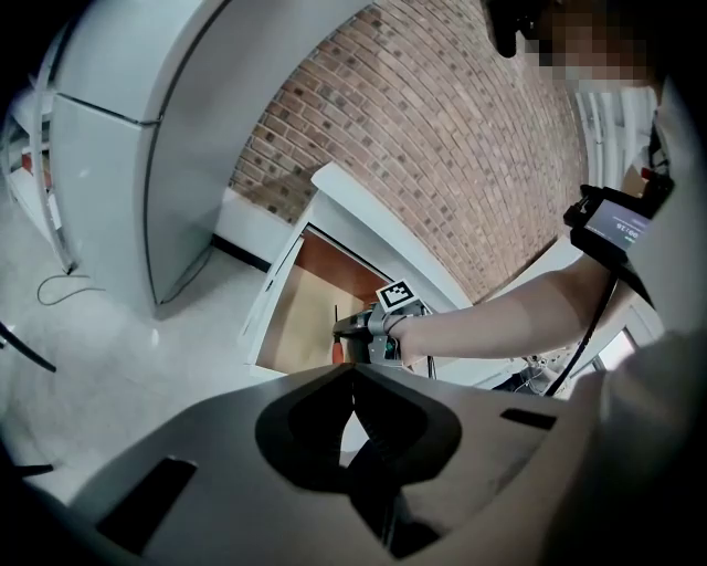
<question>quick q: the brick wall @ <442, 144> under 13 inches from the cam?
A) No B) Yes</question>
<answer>A)</answer>
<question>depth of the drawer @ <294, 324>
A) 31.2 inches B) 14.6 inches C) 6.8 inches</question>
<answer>B)</answer>
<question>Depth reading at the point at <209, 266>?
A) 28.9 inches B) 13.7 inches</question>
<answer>A)</answer>
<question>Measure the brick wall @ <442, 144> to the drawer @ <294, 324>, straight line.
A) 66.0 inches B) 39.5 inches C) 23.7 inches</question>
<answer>B)</answer>
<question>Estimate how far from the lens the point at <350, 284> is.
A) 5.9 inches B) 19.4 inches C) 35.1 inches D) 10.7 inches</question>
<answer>B)</answer>
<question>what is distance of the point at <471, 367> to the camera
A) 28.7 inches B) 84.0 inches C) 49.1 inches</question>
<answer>C)</answer>
